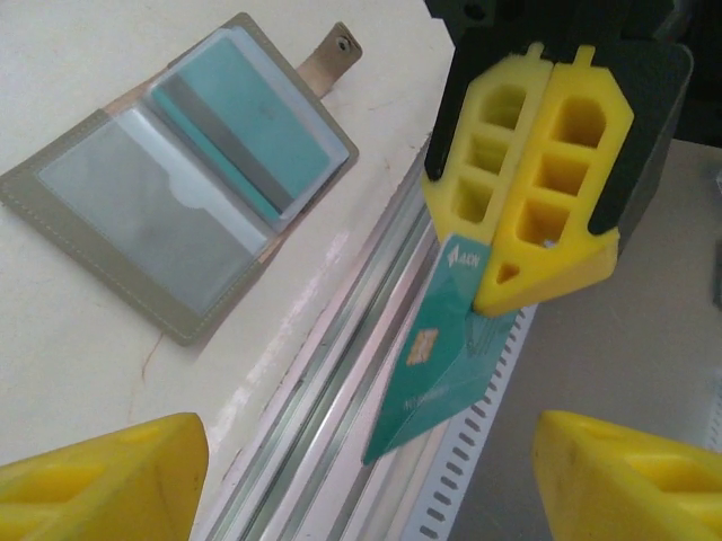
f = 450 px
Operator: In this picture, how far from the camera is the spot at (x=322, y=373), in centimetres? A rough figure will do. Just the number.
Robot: 26
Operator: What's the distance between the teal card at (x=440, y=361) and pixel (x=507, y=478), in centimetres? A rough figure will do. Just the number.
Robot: 28
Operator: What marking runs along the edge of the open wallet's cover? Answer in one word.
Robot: Stitching
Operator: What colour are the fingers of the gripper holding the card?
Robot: The gripper fingers are yellow.
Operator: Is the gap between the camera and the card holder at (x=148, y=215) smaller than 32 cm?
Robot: Yes
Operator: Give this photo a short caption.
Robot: Gripper holding card beside open wallet
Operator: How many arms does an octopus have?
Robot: An octopus has eight arms.
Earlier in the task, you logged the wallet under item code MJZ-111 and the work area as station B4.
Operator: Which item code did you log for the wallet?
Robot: You logged the wallet under item code MJZ-111.
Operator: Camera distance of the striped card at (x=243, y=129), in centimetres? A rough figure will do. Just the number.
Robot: 23
